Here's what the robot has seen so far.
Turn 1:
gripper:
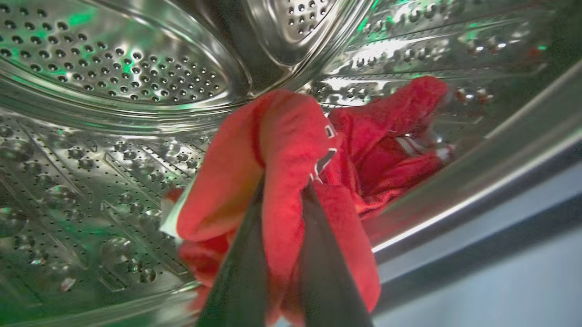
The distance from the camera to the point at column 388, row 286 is 152 mm.
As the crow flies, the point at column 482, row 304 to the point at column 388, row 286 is 53 mm.
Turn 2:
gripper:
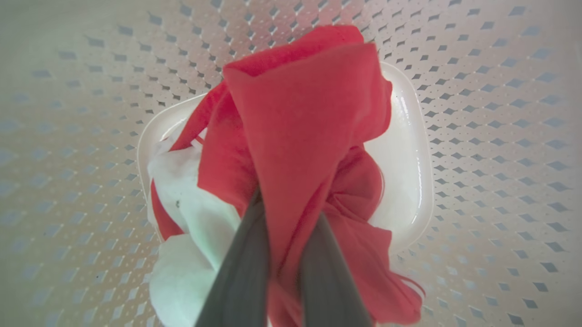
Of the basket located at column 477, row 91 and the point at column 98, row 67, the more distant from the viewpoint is the basket located at column 477, row 91.
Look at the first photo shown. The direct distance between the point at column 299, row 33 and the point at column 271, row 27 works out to 45 mm.
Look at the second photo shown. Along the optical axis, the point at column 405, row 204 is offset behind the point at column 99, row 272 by 113 mm.
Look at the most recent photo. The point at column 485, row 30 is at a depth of 131 mm.
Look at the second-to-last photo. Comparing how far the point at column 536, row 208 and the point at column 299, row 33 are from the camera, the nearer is the point at column 536, row 208.
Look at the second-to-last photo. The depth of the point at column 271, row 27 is 326 mm.
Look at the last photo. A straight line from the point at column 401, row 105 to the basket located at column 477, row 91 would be 63 mm long.
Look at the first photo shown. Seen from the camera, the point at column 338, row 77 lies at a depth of 372 mm.
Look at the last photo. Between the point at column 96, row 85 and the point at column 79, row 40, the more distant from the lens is the point at column 96, row 85.
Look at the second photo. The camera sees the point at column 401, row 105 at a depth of 219 mm.
